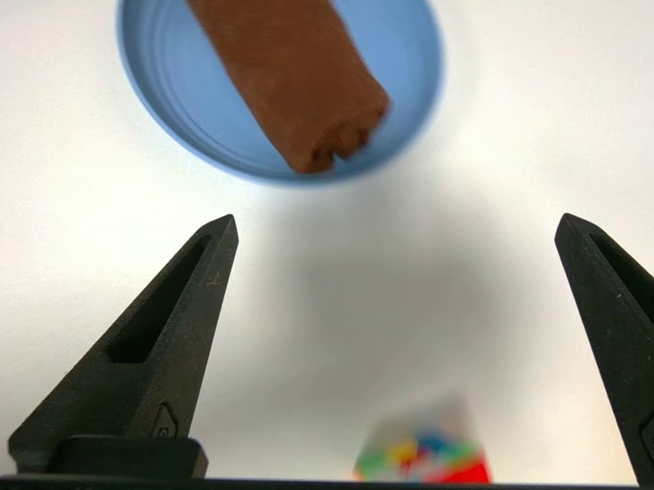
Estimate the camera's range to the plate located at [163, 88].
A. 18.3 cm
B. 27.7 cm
B

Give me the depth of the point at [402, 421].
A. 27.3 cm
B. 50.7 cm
A

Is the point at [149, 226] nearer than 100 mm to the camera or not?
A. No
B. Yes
A

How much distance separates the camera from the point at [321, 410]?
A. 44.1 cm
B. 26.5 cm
B

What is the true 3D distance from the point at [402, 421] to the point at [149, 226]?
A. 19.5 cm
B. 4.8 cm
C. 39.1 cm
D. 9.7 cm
A

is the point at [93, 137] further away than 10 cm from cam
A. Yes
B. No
A

